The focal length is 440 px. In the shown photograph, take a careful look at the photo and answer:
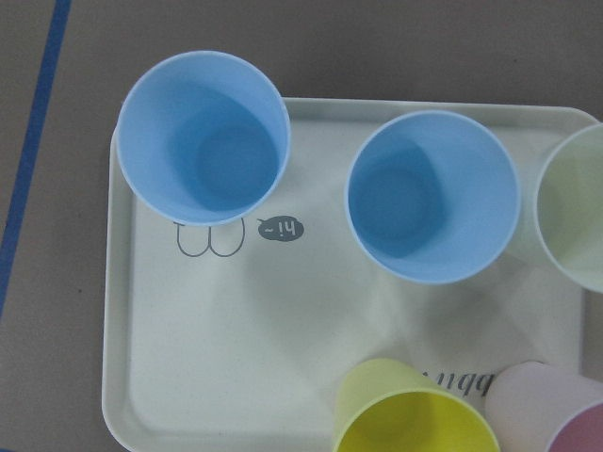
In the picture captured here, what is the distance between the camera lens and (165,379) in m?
0.274

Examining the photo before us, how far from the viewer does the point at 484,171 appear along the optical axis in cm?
21.0

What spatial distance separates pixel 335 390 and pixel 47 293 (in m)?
0.191

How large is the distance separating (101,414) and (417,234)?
0.228 metres

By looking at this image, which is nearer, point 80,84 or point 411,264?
point 411,264

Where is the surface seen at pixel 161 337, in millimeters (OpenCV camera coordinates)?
(-88, 68, 274)

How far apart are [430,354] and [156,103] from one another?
21.5cm

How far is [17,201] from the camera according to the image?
0.273m

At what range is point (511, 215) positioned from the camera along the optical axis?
0.194 metres

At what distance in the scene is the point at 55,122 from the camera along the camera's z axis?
0.895 feet

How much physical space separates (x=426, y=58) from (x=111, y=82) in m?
0.197

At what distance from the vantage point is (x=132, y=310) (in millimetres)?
274

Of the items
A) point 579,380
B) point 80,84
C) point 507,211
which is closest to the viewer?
point 507,211

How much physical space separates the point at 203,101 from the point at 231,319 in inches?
5.18

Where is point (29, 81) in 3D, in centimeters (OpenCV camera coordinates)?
(-17.0, -9.2, 27.2)

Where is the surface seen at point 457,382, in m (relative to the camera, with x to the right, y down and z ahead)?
(0.098, 0.097, 0.275)

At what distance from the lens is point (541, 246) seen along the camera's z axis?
0.193m

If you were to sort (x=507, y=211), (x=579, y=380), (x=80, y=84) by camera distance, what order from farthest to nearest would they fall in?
(x=80, y=84) → (x=579, y=380) → (x=507, y=211)

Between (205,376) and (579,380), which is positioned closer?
(579,380)

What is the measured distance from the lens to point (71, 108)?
273 millimetres

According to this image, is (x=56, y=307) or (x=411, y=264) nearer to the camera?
(x=411, y=264)

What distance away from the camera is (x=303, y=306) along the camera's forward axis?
27.4cm

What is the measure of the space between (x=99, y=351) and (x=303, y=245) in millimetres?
145
